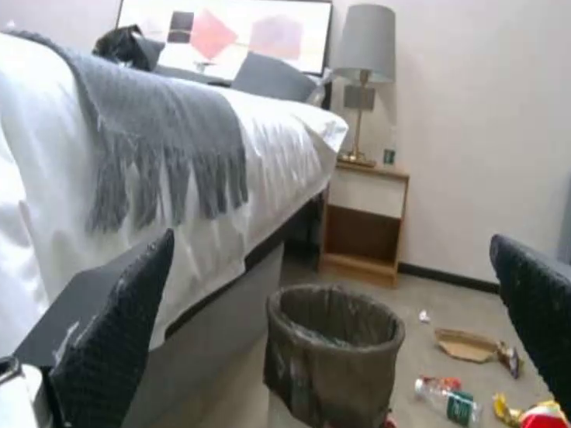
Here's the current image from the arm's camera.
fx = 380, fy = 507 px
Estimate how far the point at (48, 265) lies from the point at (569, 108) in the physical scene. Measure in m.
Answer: 2.197 metres
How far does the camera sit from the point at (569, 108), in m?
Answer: 1.808 metres
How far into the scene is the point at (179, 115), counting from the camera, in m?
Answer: 0.592 metres
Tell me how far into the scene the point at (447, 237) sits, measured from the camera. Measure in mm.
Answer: 2003 millimetres
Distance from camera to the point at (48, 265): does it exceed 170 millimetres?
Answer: yes
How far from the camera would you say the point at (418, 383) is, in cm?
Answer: 100.6 centimetres
